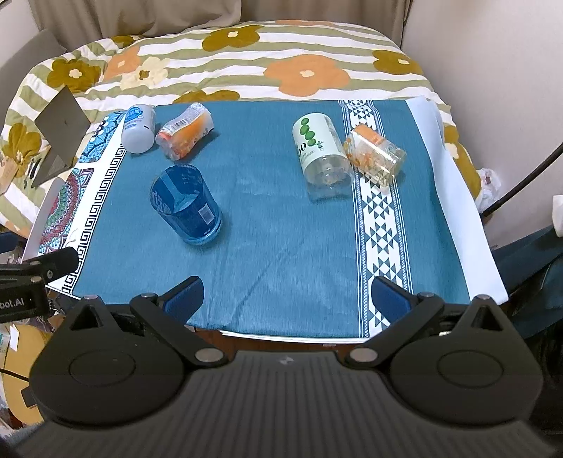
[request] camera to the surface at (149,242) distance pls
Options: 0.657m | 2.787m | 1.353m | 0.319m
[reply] 0.319m
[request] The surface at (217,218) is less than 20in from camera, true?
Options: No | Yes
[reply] Yes
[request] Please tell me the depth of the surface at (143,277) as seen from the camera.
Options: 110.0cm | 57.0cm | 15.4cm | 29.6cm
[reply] 29.6cm
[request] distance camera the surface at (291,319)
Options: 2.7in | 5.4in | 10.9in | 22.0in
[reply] 10.9in
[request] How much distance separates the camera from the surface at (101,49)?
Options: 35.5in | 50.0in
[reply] 35.5in
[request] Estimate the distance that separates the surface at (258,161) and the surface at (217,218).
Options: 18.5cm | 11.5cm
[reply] 11.5cm
